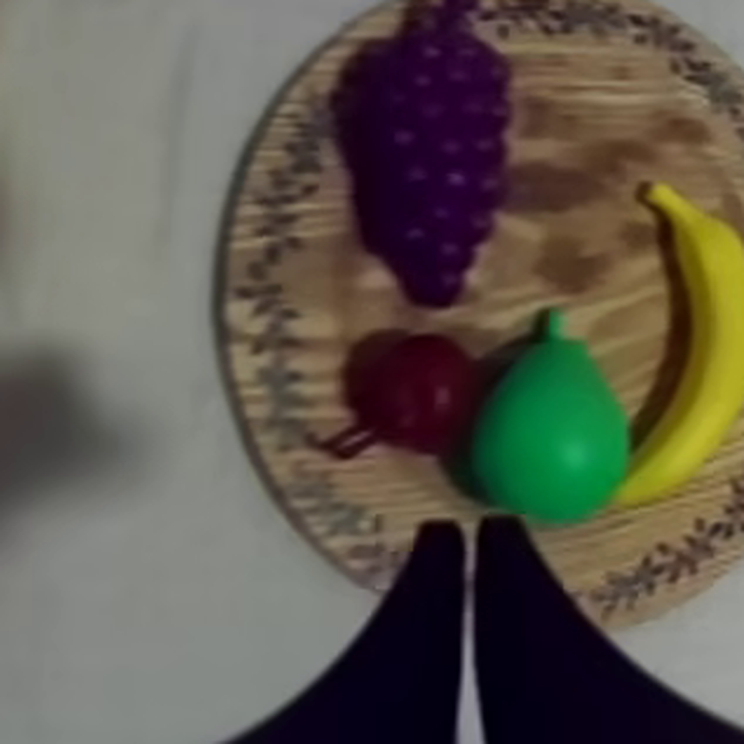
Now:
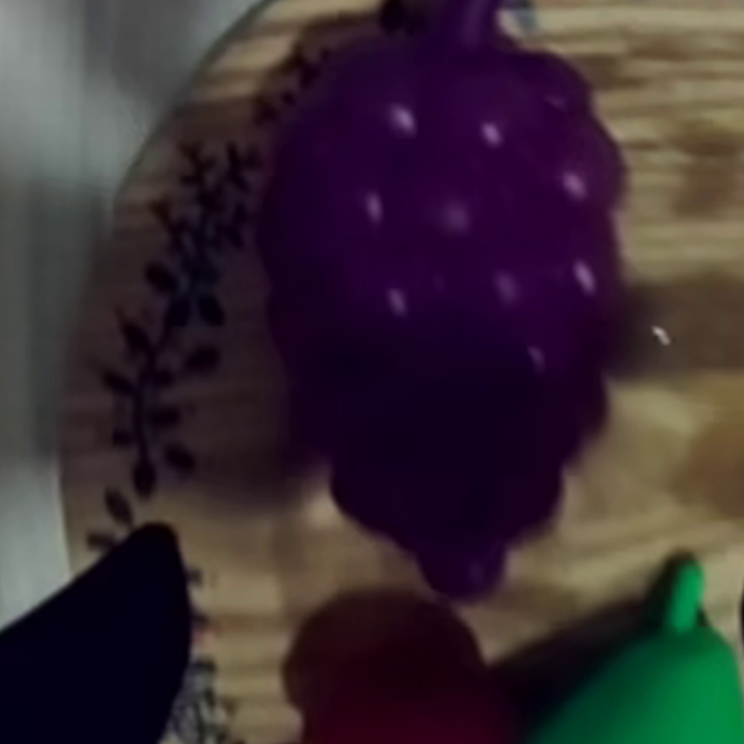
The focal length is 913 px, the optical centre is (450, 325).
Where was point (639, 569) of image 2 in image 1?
[526, 317]
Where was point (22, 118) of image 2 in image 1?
[210, 81]
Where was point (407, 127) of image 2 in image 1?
[425, 59]
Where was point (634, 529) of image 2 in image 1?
[521, 294]
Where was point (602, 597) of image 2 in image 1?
[508, 334]
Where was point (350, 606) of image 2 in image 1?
[377, 336]
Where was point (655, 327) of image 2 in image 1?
[518, 188]
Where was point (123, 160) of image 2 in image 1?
[263, 105]
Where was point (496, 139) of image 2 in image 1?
[459, 64]
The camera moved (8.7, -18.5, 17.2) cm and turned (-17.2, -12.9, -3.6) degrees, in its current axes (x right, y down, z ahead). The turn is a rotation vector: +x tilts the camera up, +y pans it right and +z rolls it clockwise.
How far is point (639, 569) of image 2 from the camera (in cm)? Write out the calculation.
In image 1: (526, 317)
Lens distortion: too large to triangulate
Estimated depth ≈ 22.1 cm
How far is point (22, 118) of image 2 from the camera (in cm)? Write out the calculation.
In image 1: (210, 81)
Lens distortion: too large to triangulate
Estimated depth ≈ 19.1 cm
